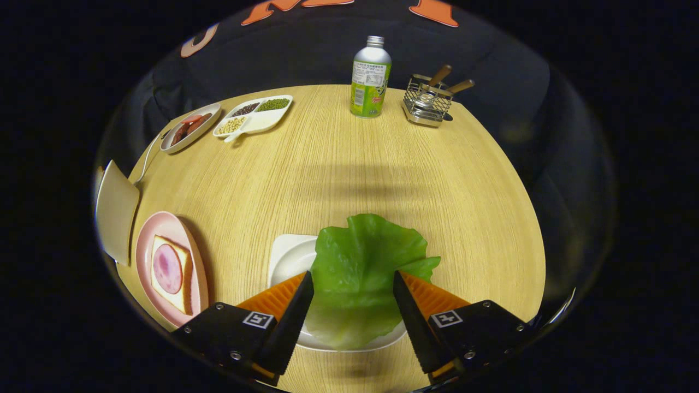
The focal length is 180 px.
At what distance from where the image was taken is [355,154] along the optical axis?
0.250 m

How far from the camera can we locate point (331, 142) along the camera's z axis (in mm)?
263

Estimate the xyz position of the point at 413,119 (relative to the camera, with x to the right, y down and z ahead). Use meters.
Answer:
(0.109, -0.180, 0.287)

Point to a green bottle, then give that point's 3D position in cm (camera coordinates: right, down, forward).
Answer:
(370, 76), at (2.5, -22.7, 21.0)

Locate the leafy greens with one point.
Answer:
(363, 273)

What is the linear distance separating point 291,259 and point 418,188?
0.182m

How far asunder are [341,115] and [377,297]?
0.330 m

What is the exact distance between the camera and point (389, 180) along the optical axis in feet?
0.749

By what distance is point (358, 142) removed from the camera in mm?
264

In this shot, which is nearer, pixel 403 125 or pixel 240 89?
pixel 403 125

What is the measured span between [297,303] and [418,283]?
89 millimetres

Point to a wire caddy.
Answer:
[428, 101]

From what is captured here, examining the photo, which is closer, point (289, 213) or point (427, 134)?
point (289, 213)

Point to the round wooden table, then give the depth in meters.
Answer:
(338, 164), 0.241 meters

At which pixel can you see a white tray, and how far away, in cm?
(289, 256), 17.1 cm

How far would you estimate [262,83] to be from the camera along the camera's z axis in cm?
44.5

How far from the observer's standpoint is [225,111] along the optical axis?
1.125 ft

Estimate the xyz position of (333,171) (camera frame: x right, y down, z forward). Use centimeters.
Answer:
(-2.8, -5.0, 23.4)

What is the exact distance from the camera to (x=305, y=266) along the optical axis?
0.168 m

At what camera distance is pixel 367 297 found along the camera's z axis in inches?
5.06

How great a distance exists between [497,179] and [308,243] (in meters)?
0.321

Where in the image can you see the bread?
(184, 273)

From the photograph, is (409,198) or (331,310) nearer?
(331,310)
